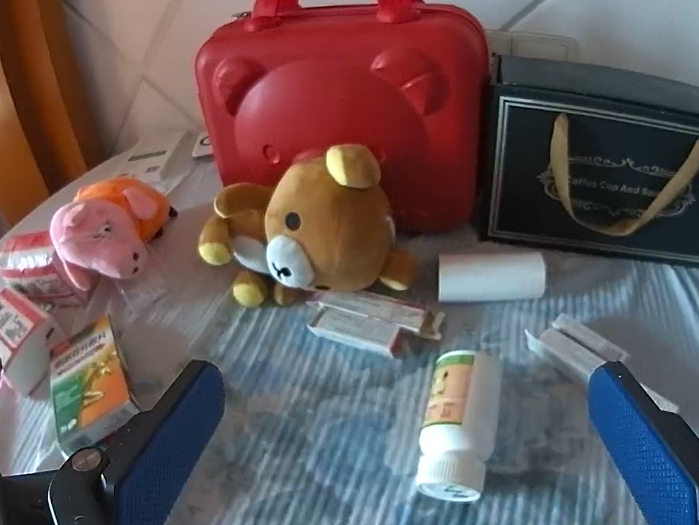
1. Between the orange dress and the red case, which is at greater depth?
The orange dress.
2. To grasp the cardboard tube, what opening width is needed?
Roughly 0.043 metres.
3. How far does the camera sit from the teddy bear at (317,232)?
Roughly 0.343 metres.
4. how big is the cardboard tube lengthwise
Roughly 0.097 metres.
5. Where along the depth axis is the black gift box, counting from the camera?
Roughly 0.360 metres.
